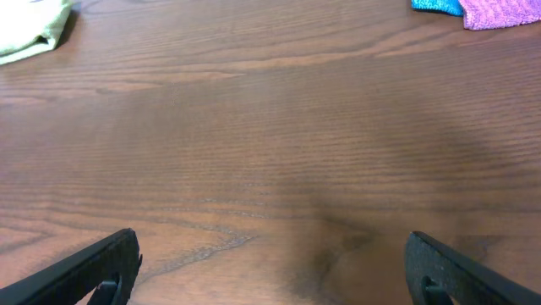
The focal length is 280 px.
From the lens, point <161, 287> is about 7.9 inches away.
As for point <174, 142> and point <450, 277>, the farther away is point <174, 142>.
Judging by eye, point <365, 251> is 7.2 inches from the camera.
The range from the camera to point <208, 185> is 9.4 inches.
The distance from the camera to point <285, 46> is 12.6 inches.
The depth at point <500, 108> is 8.4 inches.
Between point <174, 142> and point <500, 108>, the distance is 11.3 inches.
